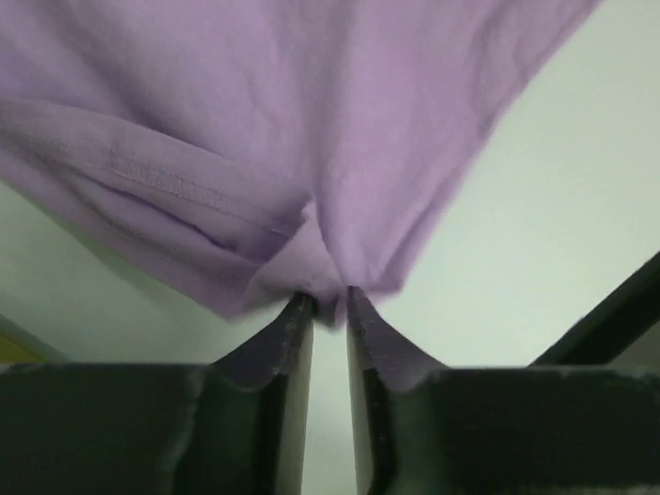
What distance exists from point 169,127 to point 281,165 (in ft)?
0.159

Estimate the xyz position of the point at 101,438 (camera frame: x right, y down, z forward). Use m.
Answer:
(-0.018, 0.015, 0.031)

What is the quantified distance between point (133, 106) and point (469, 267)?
0.175 m

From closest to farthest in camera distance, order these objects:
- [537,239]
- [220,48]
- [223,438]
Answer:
[223,438], [220,48], [537,239]

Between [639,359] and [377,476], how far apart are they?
0.798 feet

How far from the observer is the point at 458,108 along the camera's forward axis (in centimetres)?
18.2

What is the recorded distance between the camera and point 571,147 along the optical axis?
195 millimetres

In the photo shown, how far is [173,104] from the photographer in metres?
0.165

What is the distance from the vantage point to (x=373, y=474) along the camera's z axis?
0.225ft

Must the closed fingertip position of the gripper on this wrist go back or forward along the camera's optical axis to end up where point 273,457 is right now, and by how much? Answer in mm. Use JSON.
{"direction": "back", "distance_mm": 88}

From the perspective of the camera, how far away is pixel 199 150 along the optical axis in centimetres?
16.8

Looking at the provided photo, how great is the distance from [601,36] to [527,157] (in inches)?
2.31

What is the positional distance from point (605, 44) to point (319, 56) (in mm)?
130

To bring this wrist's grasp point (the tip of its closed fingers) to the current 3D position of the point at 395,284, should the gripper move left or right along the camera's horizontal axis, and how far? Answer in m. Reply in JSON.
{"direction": "right", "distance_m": 0.033}

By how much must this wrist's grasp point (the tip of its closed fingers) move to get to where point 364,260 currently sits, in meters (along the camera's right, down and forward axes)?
(0.017, -0.011, 0.045)

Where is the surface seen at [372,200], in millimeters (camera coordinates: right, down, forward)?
(18, -22, 187)

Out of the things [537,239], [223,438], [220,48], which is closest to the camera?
[223,438]

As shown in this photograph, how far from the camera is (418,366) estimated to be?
0.078 meters

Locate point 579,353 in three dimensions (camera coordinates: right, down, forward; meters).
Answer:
(0.143, 0.062, 0.233)

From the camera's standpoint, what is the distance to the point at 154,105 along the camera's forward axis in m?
0.165

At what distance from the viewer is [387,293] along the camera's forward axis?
20.5 centimetres

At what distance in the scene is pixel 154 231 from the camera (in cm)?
17.3

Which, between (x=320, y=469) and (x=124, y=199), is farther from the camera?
(x=320, y=469)

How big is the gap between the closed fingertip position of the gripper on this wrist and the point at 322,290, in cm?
1.9

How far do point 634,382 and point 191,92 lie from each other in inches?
6.76

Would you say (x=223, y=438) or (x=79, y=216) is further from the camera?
(x=79, y=216)
